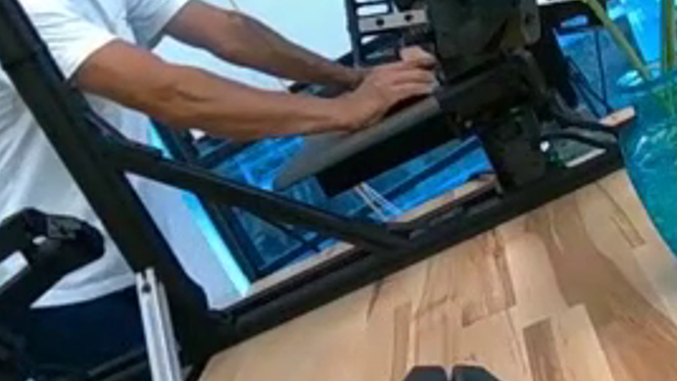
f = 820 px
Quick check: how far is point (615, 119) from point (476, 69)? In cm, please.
~17.1cm
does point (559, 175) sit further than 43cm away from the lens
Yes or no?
yes
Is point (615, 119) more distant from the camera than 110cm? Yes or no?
no
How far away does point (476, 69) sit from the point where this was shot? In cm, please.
~71.9cm
